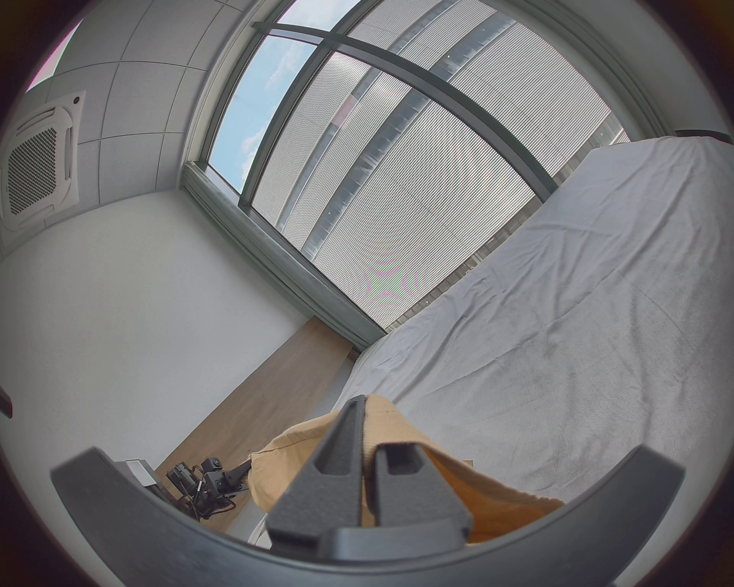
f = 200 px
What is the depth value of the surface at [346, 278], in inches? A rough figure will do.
Roughly 58 inches.

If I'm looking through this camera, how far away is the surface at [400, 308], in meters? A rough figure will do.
Estimated at 1.40 meters.

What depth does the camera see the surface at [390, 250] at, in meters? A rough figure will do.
1.26 meters, roughly.

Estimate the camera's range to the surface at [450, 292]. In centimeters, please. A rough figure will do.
That's 100 centimeters.

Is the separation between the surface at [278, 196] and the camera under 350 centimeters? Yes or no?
yes

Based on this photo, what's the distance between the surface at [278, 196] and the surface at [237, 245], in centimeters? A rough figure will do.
I get 55 centimeters.

